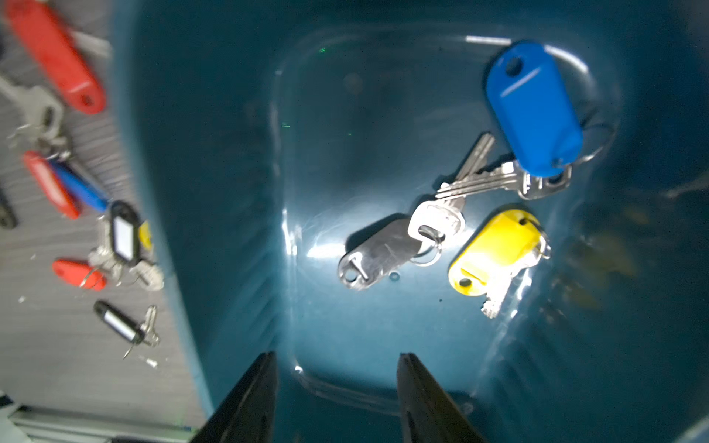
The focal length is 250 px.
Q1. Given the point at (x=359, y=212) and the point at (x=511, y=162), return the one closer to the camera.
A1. point at (x=511, y=162)

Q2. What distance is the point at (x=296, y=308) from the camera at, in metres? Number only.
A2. 0.170

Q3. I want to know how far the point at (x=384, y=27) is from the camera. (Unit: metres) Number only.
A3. 0.097

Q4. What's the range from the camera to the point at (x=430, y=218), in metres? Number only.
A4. 0.123

